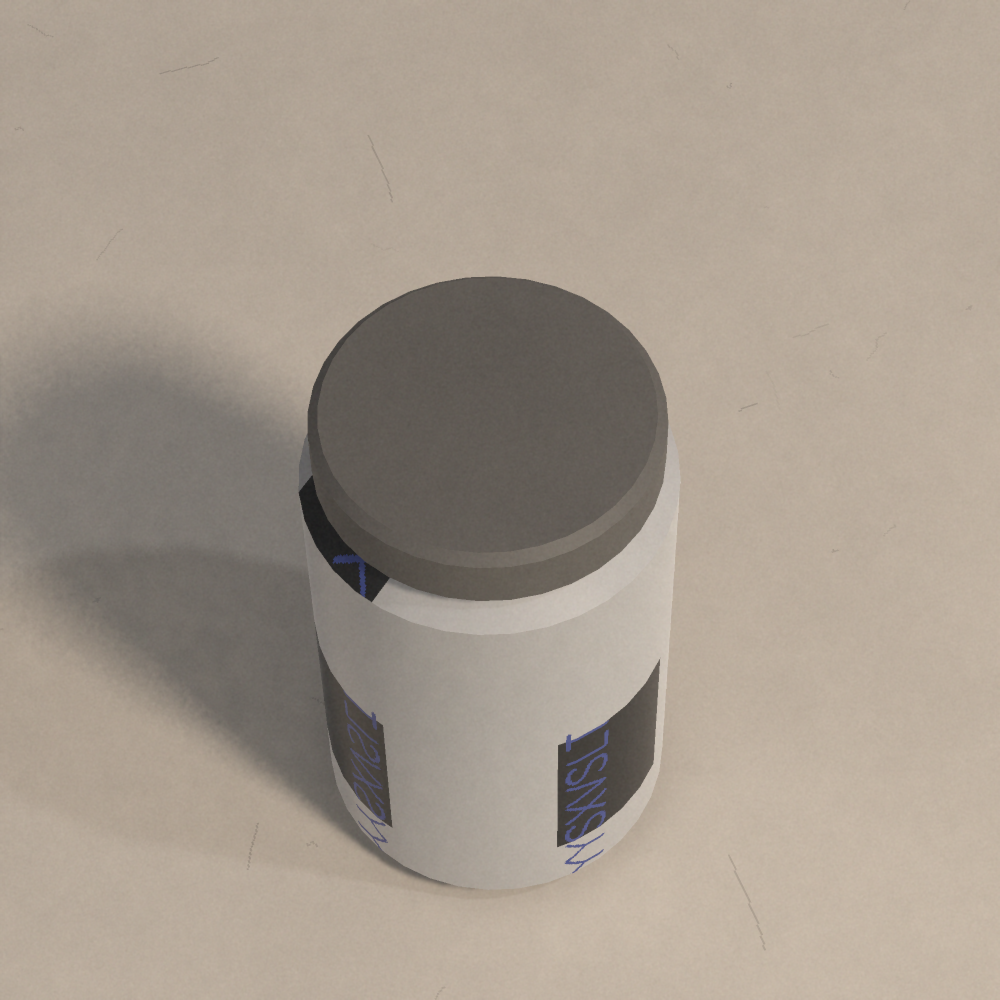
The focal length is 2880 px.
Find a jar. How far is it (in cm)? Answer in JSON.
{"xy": [491, 577], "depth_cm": 52.2}
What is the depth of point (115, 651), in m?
0.659
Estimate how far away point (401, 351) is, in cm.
54.4
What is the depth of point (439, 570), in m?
0.522
